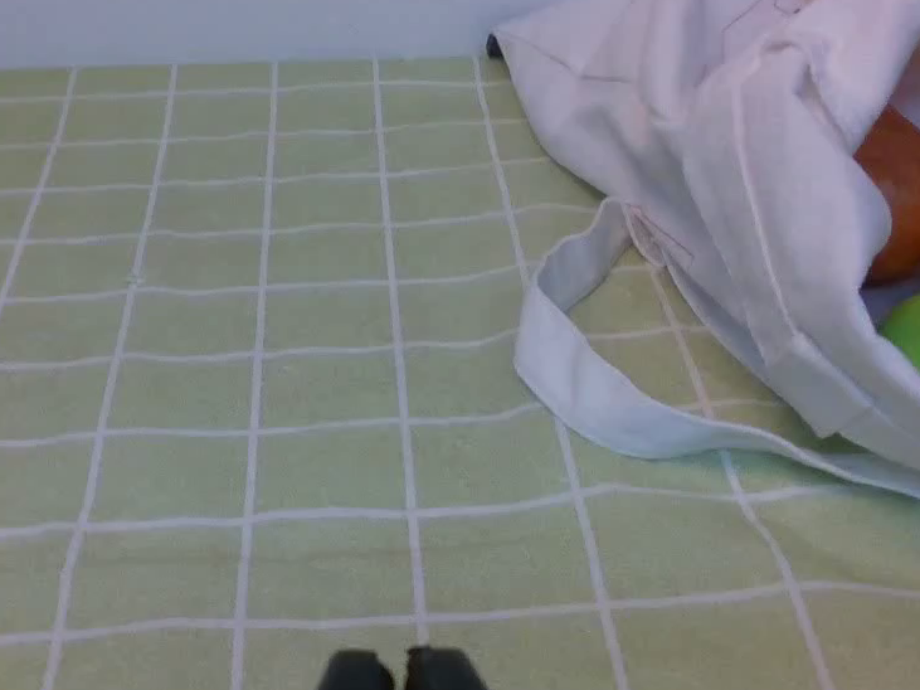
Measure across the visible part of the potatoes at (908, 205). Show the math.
Actual size: about 5.1 cm
Edge pixels: (899, 112), (915, 271)
Size in pixels = sqrt((915 - 899)^2 + (271 - 112)^2) = 160 px
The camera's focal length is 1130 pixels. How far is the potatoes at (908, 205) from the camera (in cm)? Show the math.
Depth = focal length * actual size / size in pixels = 1130 * 5.1 / 160 = 36.0 cm
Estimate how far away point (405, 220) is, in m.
0.430
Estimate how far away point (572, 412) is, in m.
0.339
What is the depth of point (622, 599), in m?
0.294
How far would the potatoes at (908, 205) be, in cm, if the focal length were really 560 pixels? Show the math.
Depth = focal length * actual size / size in pixels = 560 * 5.1 / 160 = 17.9 cm
